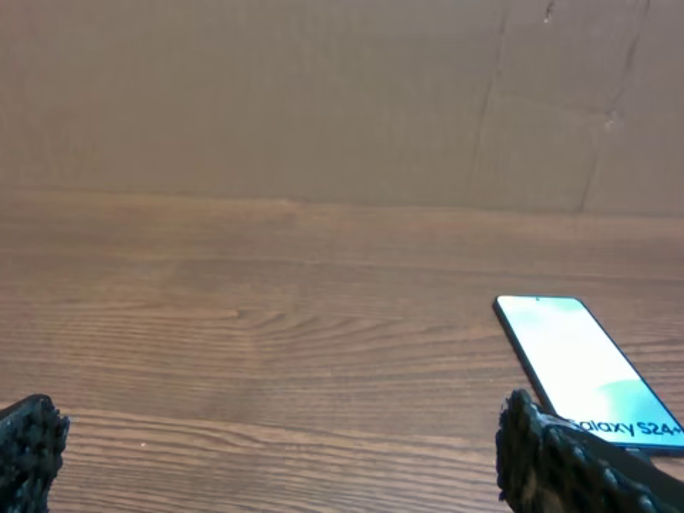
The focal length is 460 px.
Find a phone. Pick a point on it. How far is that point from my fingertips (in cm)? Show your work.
Where the fingertips would meet: pixel (281, 421), depth: about 9.5 cm
Phone: pixel (590, 385), depth: about 32.1 cm
Forward = object depth - fingertip depth = 32.1 - 9.5 = 22.6 cm
Right of the fingertips: about 21.4 cm
Down from the fingertips: about 5.6 cm
Distance = sqrt(forward^2 + right^2 + down^2) = sqrt(22.6^2 + 21.4^2 + 5.6^2) = 31.6 cm
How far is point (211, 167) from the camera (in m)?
0.63
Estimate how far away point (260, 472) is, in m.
0.27
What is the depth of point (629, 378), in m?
0.33
